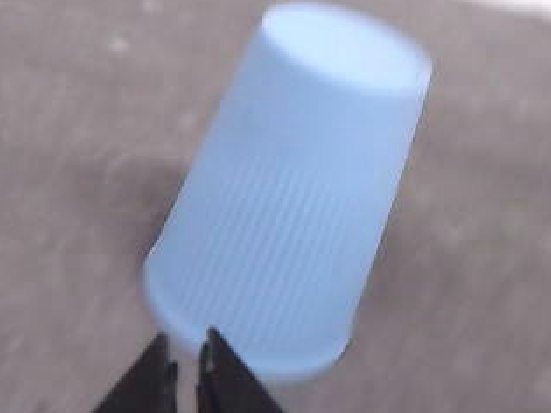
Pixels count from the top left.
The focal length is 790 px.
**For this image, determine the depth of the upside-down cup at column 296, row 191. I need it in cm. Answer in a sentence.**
I'd say 25.2 centimetres.

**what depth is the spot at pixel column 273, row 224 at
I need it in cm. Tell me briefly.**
25.9 centimetres.

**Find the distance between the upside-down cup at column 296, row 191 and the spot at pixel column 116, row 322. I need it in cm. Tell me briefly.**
About 8.3 centimetres, straight-line.

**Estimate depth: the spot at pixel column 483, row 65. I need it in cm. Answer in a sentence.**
The camera is 61.2 centimetres from the spot at pixel column 483, row 65.

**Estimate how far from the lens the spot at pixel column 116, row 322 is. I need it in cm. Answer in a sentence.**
I'd estimate 28.0 centimetres.

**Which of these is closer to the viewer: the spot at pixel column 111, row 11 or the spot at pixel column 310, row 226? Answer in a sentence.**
The spot at pixel column 310, row 226 is closer.

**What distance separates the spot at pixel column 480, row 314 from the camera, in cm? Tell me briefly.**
Depth: 35.4 centimetres.

